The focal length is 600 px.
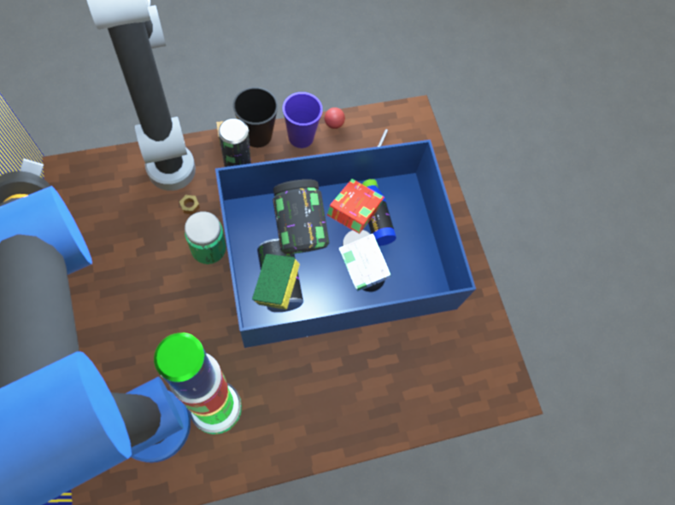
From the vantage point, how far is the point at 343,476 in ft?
5.284

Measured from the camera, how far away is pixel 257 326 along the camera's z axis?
0.959 metres

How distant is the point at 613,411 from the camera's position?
1.741 m

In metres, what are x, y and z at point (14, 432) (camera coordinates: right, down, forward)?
(-0.212, 0.118, 0.393)

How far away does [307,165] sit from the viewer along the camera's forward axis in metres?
1.106

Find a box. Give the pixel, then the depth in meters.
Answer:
[365,263], 1.052 meters

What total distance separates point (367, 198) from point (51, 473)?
77.7 cm

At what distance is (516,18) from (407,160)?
1.428m

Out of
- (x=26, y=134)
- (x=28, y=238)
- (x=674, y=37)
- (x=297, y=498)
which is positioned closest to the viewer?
(x=28, y=238)

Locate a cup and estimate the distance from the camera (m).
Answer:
(256, 111), 1.207 m

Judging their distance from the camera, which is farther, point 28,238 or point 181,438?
point 181,438

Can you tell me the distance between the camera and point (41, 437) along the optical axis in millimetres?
394

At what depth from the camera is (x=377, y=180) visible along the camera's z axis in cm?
121.3

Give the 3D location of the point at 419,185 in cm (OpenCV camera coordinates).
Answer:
(16.7, -13.6, 121.3)

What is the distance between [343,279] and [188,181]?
0.357 meters

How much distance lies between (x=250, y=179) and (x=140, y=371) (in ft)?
1.291

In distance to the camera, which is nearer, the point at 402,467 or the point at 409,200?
the point at 409,200

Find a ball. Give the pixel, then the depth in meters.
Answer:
(334, 118), 1.218 meters

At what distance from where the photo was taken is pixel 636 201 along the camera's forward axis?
2018 mm

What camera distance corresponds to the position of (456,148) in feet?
6.679
